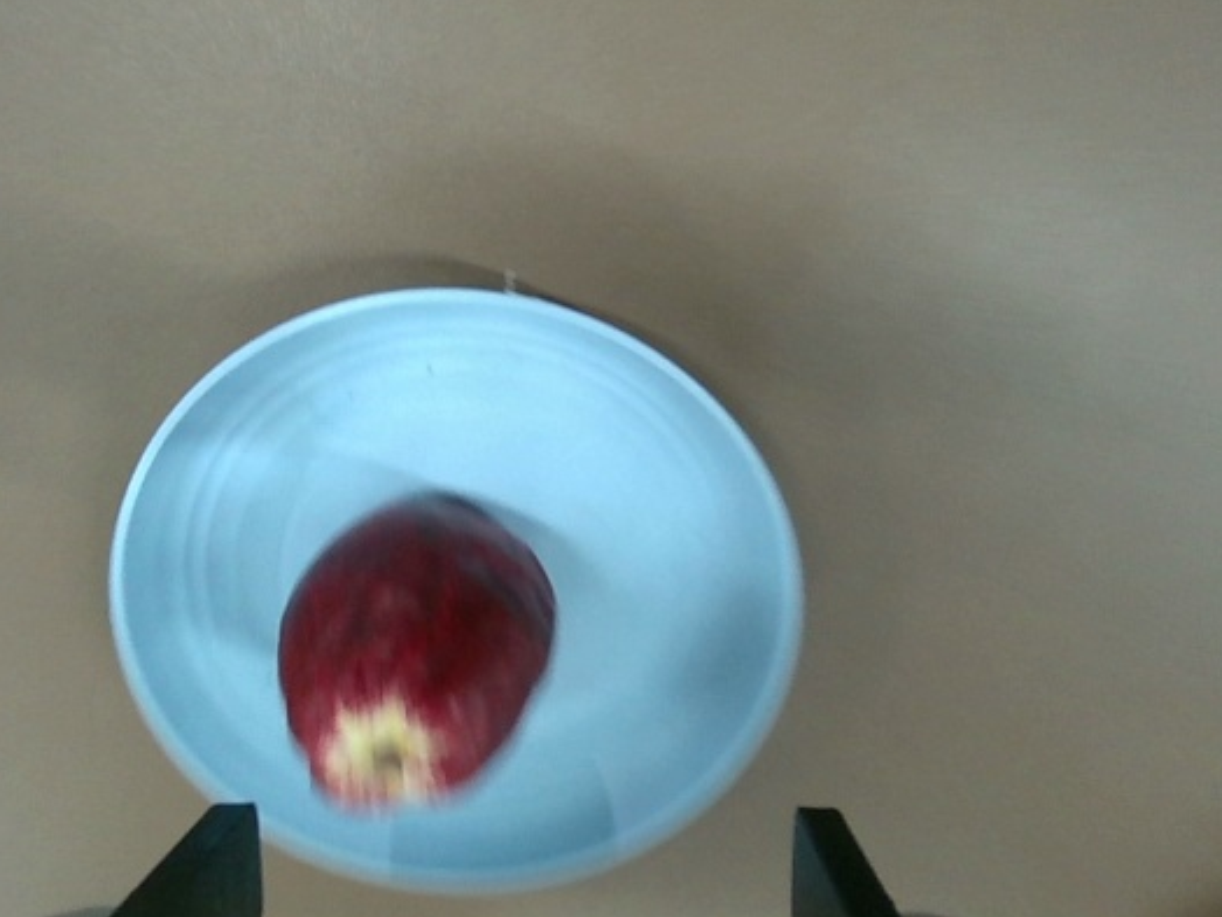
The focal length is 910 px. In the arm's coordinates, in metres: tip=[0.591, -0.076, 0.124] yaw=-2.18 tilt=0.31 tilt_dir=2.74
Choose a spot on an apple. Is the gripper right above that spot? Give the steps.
Apple: pixel (416, 652)
Going straight down, the gripper lands at: (523, 650)
Offset right in the picture: about -0.025 m
Offset up in the picture: about 0.009 m
Picture right, in the arm's axes = (cos(yaw), sin(yaw)) = (cos(-2.18), sin(-2.18)) = (-0.572, -0.820)
Picture up, in the arm's axes = (-sin(yaw), cos(yaw)) = (0.820, -0.572)
Move = offset right * picture right + offset up * picture up = -0.025 * (-0.572, -0.820) + 0.009 * (0.820, -0.572) = (0.022, 0.015) m
Goal = tip + move = (0.591, -0.076) + (0.022, 0.015) = (0.613, -0.061) m
Distance to move = sqrt(0.022^2 + 0.015^2) = 0.027 m
Lined up (within 0.02 m)? 0.027 >= 0.02, so no
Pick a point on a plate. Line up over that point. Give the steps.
Plate: pixel (647, 486)
Going straight down, the gripper lands at: (523, 650)
Offset right in the picture: about 0.039 m
Offset up in the picture: about 0.025 m
Picture right, in the arm's axes = (cos(yaw), sin(yaw)) = (cos(-2.18), sin(-2.18)) = (-0.572, -0.820)
Picture up, in the arm's axes = (-sin(yaw), cos(yaw)) = (0.820, -0.572)
Move = offset right * picture right + offset up * picture up = 0.039 * (-0.572, -0.820) + 0.025 * (0.820, -0.572) = (-0.002, -0.046) m
Goal = tip + move = (0.591, -0.076) + (-0.002, -0.046) = (0.589, -0.122) m
Distance to move = sqrt((-0.002)^2 + (-0.046)^2) = 0.046 m
Lined up already (within 0.02 m)? 0.046 >= 0.02, so no
